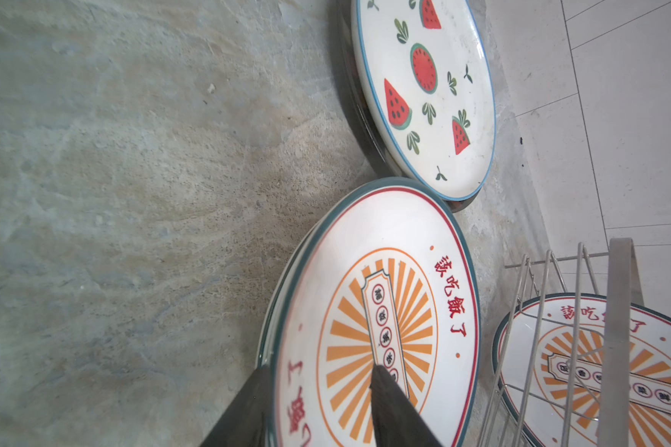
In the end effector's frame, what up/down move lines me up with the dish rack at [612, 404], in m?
Down: 0.093 m.
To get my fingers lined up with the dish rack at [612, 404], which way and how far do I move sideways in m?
Right: 0.209 m.
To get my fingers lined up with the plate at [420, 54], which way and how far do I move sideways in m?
Right: 0.090 m.
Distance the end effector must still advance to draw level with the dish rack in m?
0.046 m.
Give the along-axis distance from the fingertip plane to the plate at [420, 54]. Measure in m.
0.201 m.
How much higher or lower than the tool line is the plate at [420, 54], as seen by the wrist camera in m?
Up: 0.119 m.
